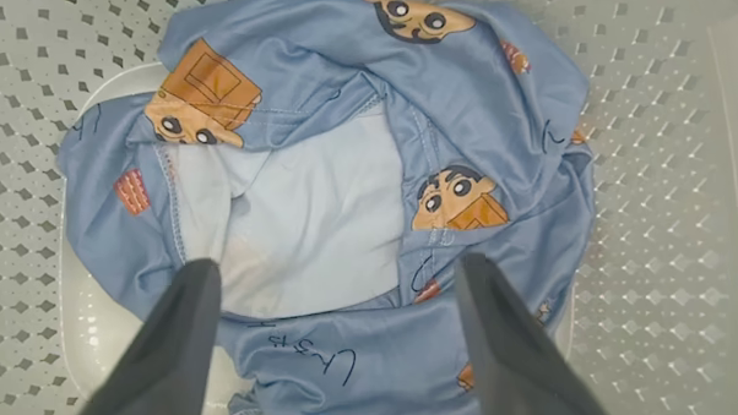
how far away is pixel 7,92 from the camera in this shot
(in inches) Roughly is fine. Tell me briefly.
The estimated depth of pixel 7,92 from the camera is 9 in.
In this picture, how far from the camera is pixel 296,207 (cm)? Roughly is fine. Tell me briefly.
The estimated depth of pixel 296,207 from the camera is 25 cm.
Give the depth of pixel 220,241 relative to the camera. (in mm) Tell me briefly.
The z-distance from the camera to pixel 220,241 is 244 mm.
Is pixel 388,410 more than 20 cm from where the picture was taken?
Yes.
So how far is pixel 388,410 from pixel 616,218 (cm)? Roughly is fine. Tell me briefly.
The vector from pixel 388,410 to pixel 616,218 has a length of 12 cm.
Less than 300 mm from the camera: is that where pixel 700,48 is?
Yes.
